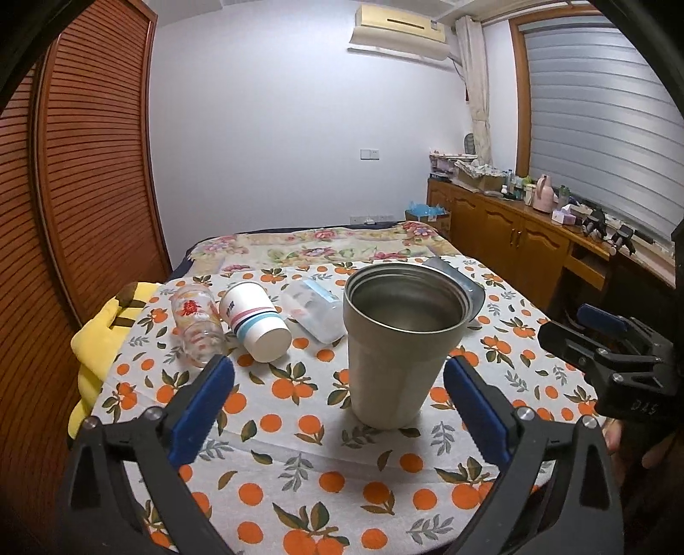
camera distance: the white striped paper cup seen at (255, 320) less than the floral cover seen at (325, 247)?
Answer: yes
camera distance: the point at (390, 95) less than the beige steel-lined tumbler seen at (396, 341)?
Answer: no
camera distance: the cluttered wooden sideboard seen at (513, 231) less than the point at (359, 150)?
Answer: yes
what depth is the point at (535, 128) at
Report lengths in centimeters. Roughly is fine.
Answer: 137 cm
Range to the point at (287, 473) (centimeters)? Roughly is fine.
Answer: 17 cm
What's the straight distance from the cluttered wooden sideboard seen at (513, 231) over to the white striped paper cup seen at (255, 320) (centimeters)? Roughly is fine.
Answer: 171 cm
